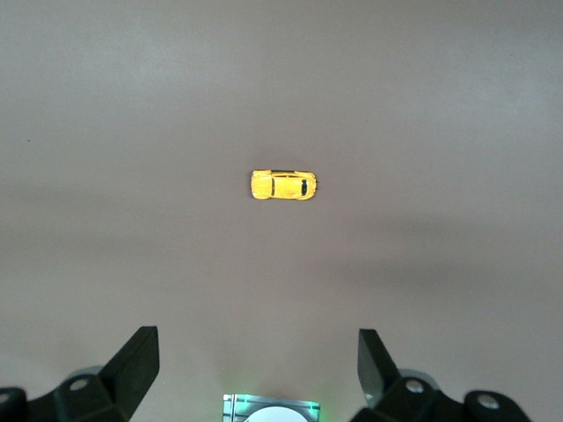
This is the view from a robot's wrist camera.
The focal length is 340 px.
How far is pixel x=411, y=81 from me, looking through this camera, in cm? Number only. 53
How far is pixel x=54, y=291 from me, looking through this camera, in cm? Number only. 63
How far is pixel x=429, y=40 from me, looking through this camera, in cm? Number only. 51
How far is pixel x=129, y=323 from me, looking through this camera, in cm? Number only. 65
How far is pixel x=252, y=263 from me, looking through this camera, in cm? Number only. 61
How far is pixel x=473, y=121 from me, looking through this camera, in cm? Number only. 54
